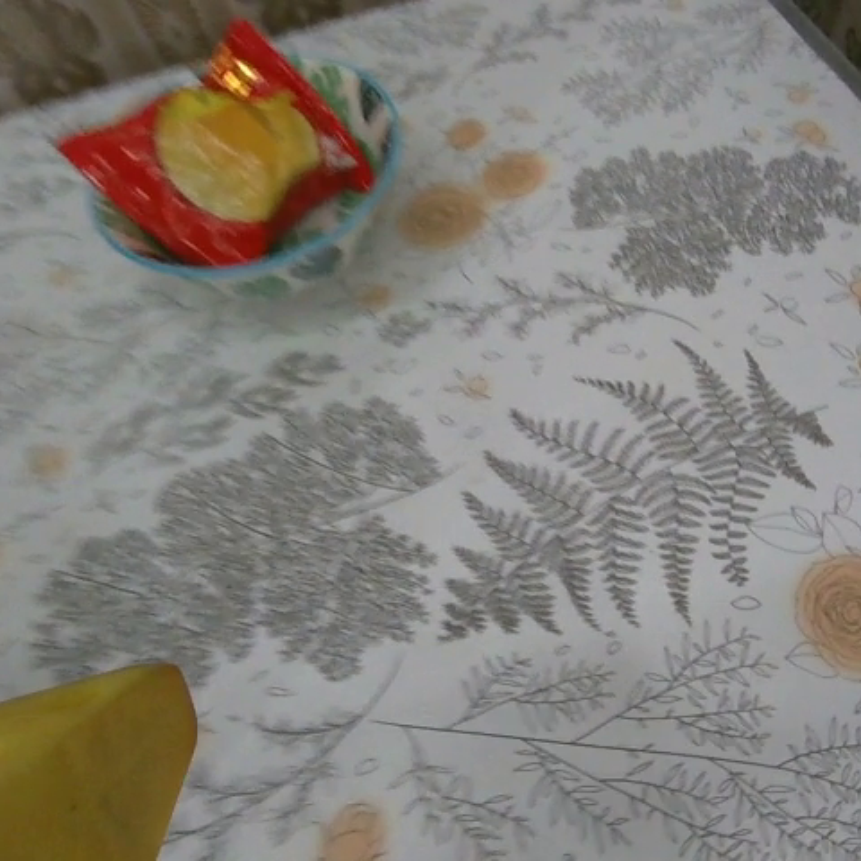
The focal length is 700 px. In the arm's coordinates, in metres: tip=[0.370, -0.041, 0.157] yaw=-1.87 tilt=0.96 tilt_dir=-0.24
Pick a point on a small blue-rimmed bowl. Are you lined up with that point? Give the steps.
Small blue-rimmed bowl: at (330, 237)
Going straight down, the gripper lands at: (579, 770)
Offset right in the image ≈ -0.082 m
Offset up in the image ≈ 0.178 m
Image right, in the arm's axes = (cos(yaw), sin(yaw)) = (cos(-1.87), sin(-1.87)) = (-0.295, -0.956)
Image up, in the arm's axes = (-sin(yaw), cos(yaw)) = (0.956, -0.295)
Move = offset right * image right + offset up * image up = -0.082 * (-0.295, -0.956) + 0.178 * (0.956, -0.295) = (0.194, 0.026) m
New position = tip + move = (0.370, -0.041) + (0.194, 0.026) = (0.564, -0.015) m
Distance to move = sqrt(0.194^2 + 0.026^2) = 0.196 m
Lined up (within 0.02 m)? 0.196 >= 0.02, so no
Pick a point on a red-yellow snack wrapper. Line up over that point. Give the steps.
Red-yellow snack wrapper: at (223, 153)
Going straight down, the gripper lands at: (579, 770)
Offset right in the image ≈ -0.126 m
Offset up in the image ≈ 0.214 m
Image right, in the arm's axes = (cos(yaw), sin(yaw)) = (cos(-1.87), sin(-1.87)) = (-0.295, -0.956)
Image up, in the arm's axes = (-sin(yaw), cos(yaw)) = (0.956, -0.295)
Move = offset right * image right + offset up * image up = -0.126 * (-0.295, -0.956) + 0.214 * (0.956, -0.295) = (0.242, 0.057) m
New position = tip + move = (0.370, -0.041) + (0.242, 0.057) = (0.612, 0.016) m
Distance to move = sqrt(0.242^2 + 0.057^2) = 0.249 m
Lined up before the move (within 0.02 m)? 0.249 >= 0.02, so no
